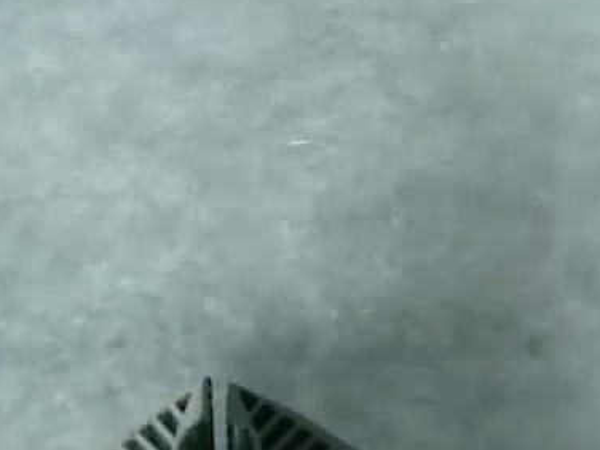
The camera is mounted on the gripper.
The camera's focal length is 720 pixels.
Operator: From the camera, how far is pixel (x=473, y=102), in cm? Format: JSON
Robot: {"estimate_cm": 17.5}
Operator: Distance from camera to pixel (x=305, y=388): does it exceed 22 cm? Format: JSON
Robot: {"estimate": false}
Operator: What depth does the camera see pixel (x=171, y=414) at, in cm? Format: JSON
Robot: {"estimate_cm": 11.8}
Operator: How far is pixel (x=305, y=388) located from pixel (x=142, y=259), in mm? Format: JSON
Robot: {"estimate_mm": 48}
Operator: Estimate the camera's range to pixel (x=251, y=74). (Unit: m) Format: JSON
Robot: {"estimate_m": 0.180}
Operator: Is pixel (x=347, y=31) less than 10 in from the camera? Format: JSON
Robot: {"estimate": true}
